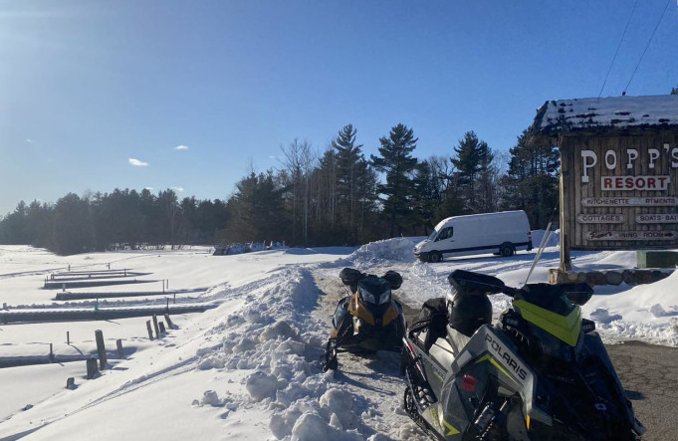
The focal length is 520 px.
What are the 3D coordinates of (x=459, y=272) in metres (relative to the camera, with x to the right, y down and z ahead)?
(0.87, 0.38, 3.72)

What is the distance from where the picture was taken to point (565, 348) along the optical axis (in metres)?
2.85

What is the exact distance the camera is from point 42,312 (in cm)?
2220

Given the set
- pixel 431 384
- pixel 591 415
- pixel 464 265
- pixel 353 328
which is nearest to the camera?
pixel 591 415

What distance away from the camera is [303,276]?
20.6 m

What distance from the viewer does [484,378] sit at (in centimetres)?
315

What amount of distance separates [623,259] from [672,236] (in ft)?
26.4

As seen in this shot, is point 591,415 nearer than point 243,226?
Yes

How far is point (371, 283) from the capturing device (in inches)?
281

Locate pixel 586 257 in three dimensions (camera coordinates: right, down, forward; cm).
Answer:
(1143, 170, 2345)

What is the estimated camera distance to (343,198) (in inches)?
2472

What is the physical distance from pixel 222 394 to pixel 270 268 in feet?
81.2

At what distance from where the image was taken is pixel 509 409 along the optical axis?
9.81 ft

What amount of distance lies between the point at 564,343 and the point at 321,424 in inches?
75.7

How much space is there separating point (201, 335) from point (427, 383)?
27.9 feet

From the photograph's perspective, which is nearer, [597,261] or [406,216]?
[597,261]

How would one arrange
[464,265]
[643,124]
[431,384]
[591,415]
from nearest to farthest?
[591,415] < [431,384] < [643,124] < [464,265]

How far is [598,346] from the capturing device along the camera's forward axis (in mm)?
3111

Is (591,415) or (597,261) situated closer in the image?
(591,415)

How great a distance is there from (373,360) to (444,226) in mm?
22696

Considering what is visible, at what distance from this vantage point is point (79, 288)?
114 feet

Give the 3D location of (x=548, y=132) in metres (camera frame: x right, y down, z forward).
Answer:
(5.18, -2.17, 12.64)

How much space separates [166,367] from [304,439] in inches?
214
